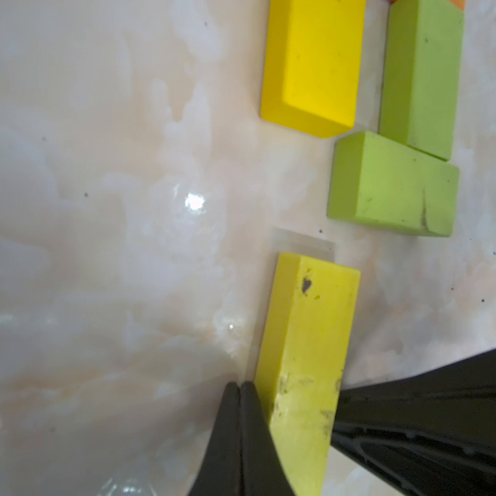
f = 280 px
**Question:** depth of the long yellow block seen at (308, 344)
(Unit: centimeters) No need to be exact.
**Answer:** Approximately 9 centimeters

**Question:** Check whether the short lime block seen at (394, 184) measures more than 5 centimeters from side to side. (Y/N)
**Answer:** N

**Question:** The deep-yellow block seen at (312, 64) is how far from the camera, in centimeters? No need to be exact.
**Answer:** Approximately 9 centimeters

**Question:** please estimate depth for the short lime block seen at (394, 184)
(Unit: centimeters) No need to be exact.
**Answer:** Approximately 11 centimeters

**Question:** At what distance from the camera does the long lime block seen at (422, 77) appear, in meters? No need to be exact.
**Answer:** Approximately 0.11 meters

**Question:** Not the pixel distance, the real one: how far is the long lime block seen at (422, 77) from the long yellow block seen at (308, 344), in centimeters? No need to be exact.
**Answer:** Approximately 11 centimeters

